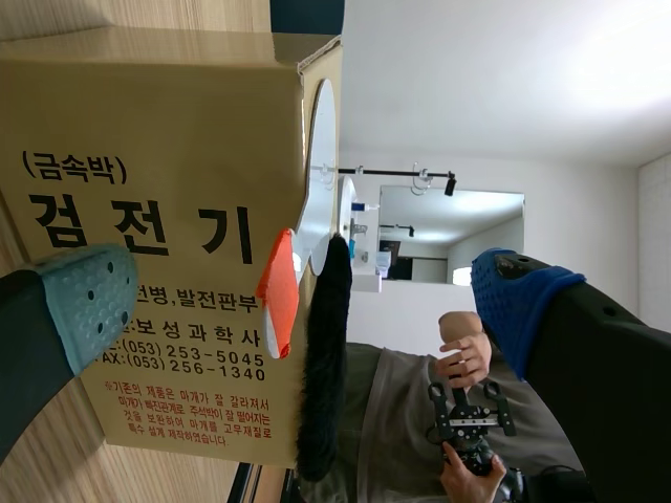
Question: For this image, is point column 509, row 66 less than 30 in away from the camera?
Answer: nope

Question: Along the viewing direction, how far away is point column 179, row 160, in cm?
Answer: approx. 12.0 cm

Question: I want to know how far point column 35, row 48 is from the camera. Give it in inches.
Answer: approx. 4.9 in

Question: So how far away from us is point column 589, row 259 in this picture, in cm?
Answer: approx. 231.7 cm

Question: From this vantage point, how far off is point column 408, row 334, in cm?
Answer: approx. 242.5 cm

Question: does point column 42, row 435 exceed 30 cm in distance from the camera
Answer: nope

